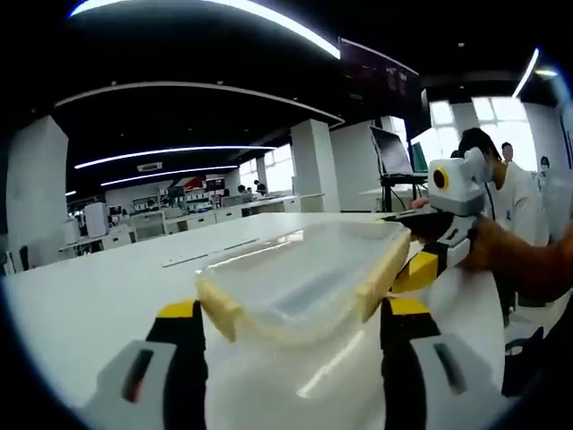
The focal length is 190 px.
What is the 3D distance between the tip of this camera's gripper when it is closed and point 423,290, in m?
0.173

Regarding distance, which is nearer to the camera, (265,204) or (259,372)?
(259,372)

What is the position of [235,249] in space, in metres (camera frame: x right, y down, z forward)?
(-0.148, 0.094, 0.485)

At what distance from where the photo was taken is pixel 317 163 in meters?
4.282

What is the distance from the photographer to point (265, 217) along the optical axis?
1081mm

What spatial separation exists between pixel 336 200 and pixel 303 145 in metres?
1.600

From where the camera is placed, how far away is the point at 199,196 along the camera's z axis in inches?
214.57

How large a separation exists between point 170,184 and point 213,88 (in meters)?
4.370

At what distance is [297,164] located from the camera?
4729mm

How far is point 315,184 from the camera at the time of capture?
441.1 cm

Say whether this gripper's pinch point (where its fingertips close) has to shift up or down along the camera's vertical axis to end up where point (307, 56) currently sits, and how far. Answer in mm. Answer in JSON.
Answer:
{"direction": "up", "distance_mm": 2447}

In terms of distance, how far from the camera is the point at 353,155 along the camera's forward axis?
15.565ft

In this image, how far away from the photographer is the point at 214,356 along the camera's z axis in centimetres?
12.4

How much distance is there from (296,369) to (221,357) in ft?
0.223

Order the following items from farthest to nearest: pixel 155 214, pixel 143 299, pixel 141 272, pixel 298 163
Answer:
pixel 298 163 → pixel 155 214 → pixel 141 272 → pixel 143 299

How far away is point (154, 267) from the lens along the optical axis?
37.6cm

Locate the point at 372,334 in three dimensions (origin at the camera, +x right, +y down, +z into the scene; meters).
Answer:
(0.073, 0.108, 0.134)

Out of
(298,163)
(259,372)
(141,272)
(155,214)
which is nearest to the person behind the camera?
(259,372)

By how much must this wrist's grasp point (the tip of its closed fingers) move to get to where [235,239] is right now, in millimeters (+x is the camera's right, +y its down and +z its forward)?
(-180, 33, 475)

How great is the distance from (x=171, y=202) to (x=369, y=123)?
20.165 feet

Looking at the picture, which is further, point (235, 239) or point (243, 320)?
point (235, 239)

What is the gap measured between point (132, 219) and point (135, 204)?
4301mm

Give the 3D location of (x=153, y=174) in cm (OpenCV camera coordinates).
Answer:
(-455.3, -132.0, 492.5)

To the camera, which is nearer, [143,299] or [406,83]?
[143,299]

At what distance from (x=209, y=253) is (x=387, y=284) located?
46.3 cm

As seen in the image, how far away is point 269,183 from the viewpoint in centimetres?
599.4

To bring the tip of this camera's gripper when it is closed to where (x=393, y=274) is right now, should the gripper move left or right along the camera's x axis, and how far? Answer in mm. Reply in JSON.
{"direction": "right", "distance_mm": 74}
